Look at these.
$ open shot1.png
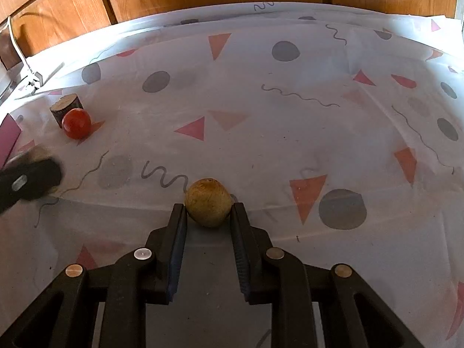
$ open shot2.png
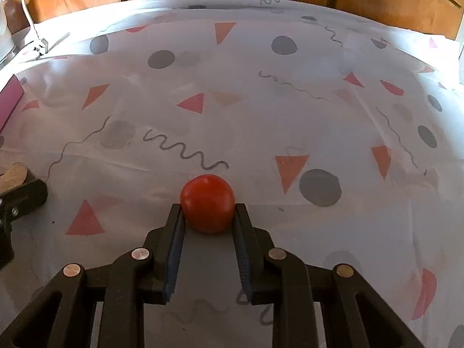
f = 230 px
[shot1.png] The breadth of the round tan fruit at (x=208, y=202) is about 2.6 cm.
